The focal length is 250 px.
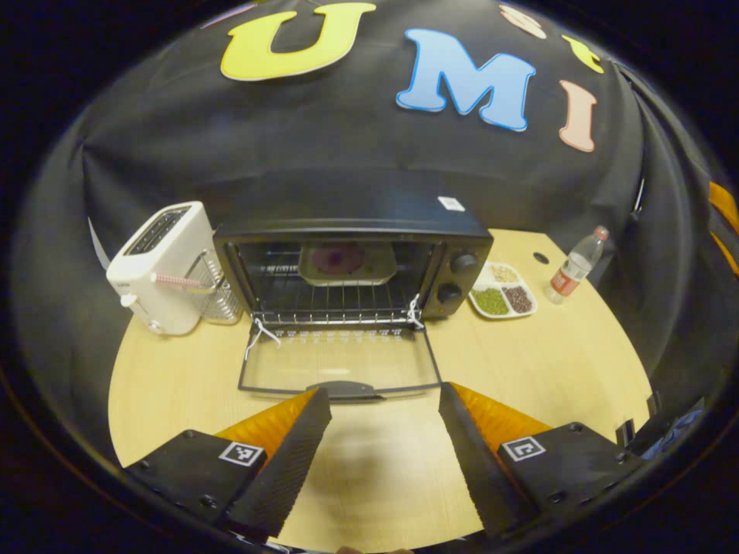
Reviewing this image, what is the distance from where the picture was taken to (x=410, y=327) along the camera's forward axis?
36.8 cm

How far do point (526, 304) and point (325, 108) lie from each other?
0.63 m

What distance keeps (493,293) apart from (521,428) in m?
0.42

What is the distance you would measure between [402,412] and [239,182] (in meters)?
0.63

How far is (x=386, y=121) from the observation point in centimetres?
43.9

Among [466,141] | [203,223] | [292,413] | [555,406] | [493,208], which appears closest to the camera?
[292,413]

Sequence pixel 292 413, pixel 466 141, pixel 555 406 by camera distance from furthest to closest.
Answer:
pixel 466 141 > pixel 555 406 > pixel 292 413

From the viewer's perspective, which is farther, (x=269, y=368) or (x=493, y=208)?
(x=493, y=208)

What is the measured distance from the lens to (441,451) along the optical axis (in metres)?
0.24

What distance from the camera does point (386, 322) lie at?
359 millimetres

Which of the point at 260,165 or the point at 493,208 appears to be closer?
the point at 260,165

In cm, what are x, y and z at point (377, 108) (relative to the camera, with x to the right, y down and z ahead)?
(1.3, -41.5, 41.3)

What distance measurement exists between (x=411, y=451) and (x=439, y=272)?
279 mm

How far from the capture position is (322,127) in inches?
17.09

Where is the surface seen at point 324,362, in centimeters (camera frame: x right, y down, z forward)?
(-6.8, 14.5, 34.5)

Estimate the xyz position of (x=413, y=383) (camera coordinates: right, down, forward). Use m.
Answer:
(0.063, 0.176, 0.323)

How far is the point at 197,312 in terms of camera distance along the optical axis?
36.3cm

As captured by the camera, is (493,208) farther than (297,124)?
Yes

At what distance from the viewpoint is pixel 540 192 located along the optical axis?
579 mm

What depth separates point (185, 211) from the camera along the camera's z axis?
0.36 m

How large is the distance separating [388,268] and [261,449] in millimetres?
359

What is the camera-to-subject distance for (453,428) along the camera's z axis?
10.2cm

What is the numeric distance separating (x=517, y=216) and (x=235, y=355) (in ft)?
2.72
